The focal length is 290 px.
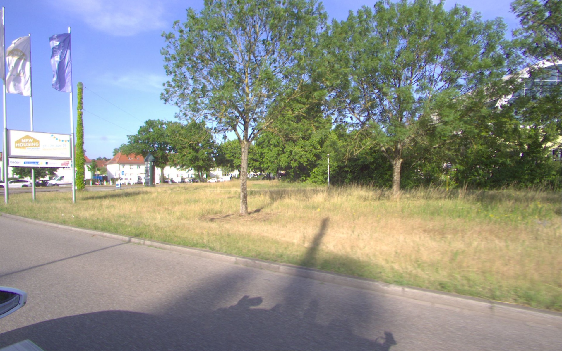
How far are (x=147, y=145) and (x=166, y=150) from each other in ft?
13.0

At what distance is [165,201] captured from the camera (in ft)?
60.7

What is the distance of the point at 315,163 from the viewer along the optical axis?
35576 mm

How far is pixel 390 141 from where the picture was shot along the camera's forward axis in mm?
12132

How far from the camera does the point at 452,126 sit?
1212cm

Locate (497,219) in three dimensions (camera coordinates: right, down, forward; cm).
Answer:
(631, 110, 838)

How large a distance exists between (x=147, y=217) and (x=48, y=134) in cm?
1208

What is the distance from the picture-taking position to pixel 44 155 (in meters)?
18.1

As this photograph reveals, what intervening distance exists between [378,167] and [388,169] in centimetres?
108

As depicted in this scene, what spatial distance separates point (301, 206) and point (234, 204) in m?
4.95

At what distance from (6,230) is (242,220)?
286 inches

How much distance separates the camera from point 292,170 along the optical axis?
41486 millimetres

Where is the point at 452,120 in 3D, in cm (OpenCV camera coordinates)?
(651, -221, 1097)

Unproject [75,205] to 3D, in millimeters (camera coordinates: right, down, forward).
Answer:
(-12001, 1366, 16723)

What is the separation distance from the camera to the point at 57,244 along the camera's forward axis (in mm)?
7043

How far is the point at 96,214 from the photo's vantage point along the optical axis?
1215cm

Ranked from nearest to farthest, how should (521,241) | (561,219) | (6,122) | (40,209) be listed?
(521,241), (561,219), (40,209), (6,122)

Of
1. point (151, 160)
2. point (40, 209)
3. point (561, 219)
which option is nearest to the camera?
point (561, 219)

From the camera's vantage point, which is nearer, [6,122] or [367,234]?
[367,234]

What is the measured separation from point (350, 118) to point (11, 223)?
1522cm

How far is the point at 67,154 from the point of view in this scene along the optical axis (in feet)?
62.2

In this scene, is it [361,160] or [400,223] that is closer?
[400,223]

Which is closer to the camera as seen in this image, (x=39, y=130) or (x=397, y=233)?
(x=397, y=233)
